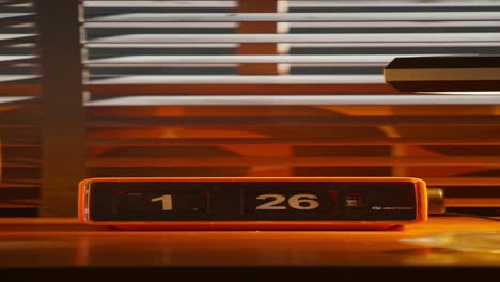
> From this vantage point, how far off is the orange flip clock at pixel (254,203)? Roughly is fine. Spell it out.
Seventy-two centimetres.
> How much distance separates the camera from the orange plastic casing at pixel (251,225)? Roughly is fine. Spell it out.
Seventy-two centimetres.
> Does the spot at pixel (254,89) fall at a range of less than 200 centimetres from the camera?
Yes.
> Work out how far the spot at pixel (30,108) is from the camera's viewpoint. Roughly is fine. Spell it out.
Eighty-three centimetres.
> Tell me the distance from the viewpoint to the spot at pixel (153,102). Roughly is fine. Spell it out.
Eighty-three centimetres.
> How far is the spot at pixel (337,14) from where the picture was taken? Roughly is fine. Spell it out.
Eighty-three centimetres.
